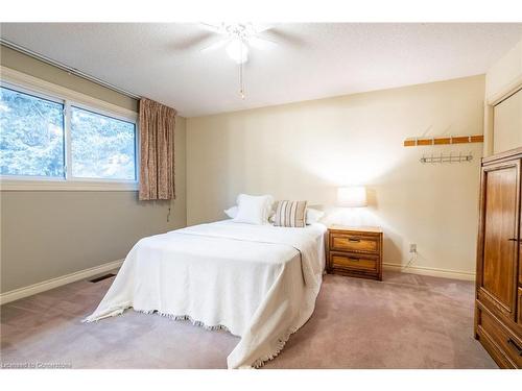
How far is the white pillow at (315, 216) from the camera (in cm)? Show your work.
Endpoints: (306, 215), (324, 215)
Actual span: about 25.5 cm
Span in the image = 324 - 306 = 18 px
Focal length: about 230 px
Depth = focal length * actual span / span in the image = 230 * 25.5 / 18 = 325.8 cm
